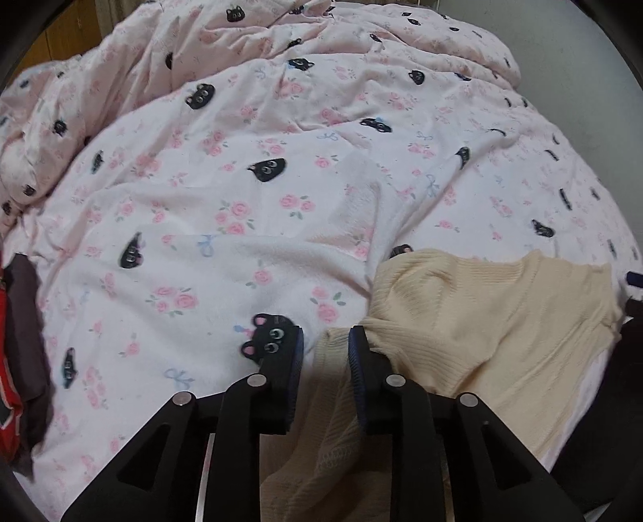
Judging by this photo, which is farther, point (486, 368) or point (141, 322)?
point (141, 322)

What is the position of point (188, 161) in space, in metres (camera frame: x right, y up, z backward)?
(-0.129, 0.104, -0.194)

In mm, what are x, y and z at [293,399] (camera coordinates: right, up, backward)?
(-10, -45, -76)

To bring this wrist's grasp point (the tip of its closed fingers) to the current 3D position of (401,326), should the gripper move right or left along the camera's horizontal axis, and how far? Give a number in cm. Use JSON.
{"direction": "right", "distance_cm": 3.6}

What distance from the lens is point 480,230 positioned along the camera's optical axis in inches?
5.94

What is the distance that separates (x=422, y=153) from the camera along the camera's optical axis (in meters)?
0.200

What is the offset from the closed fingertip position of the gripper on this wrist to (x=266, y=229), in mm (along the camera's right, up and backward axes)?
(-35, 60, -21)

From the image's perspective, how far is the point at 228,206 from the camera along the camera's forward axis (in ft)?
0.505

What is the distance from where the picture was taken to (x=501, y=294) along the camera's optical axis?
11.8cm

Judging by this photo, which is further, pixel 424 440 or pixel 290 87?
pixel 290 87

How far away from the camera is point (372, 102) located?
8.80 inches

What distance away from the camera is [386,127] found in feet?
0.735

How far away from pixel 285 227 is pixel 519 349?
16.0cm

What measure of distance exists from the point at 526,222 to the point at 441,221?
0.376 ft

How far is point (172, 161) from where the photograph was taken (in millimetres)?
192

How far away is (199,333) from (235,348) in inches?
0.87

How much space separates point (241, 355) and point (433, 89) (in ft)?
1.263

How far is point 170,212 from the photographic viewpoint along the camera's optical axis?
16.0 centimetres

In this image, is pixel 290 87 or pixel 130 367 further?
pixel 290 87

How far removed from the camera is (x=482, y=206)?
0.553 feet

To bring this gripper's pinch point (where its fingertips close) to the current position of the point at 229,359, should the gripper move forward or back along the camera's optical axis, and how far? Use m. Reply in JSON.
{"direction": "back", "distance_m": 0.020}

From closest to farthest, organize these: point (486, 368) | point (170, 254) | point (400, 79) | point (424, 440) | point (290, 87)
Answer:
point (424, 440), point (486, 368), point (170, 254), point (290, 87), point (400, 79)

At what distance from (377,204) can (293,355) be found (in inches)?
3.86

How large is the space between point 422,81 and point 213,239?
337 millimetres

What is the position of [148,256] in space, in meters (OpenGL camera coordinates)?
(-0.120, 0.009, -0.139)

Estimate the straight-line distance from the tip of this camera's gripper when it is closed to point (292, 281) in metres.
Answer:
0.033

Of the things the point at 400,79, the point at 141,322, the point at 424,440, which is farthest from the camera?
the point at 400,79
